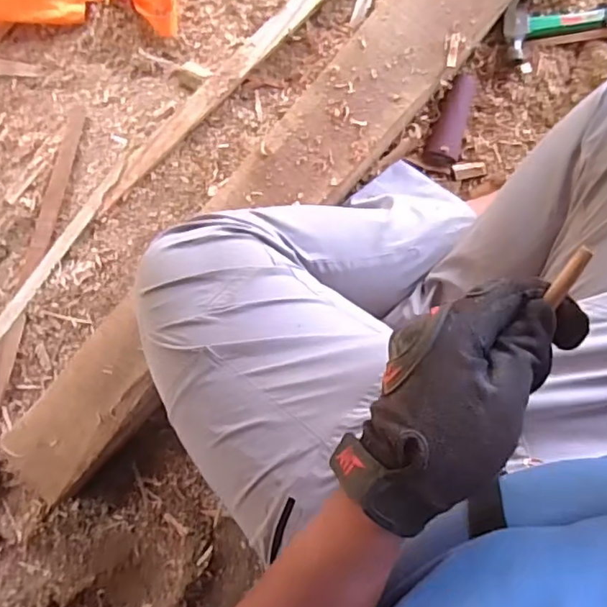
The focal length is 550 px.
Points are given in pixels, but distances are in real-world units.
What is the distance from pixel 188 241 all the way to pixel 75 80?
47.7 cm

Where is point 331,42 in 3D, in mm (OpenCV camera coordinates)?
(45, -373, 791)

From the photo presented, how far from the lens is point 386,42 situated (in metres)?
0.693

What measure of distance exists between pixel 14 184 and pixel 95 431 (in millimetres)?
404

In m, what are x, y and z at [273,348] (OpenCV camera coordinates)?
(-0.024, 0.040, 0.505)

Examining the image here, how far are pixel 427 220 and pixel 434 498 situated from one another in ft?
1.338

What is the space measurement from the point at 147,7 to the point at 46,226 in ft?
1.169

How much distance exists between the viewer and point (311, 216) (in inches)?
23.91

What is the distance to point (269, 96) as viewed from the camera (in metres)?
0.808

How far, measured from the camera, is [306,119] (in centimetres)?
71.2

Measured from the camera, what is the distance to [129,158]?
0.830 metres

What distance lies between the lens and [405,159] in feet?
2.358

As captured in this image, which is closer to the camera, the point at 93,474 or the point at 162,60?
the point at 93,474

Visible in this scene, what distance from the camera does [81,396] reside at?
0.752 metres

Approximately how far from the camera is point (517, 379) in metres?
0.270

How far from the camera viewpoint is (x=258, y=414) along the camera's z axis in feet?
1.609

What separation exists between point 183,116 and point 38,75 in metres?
0.260

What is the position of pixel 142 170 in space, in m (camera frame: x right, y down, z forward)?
(-0.228, -0.194, 0.828)

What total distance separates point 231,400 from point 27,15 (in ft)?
2.386
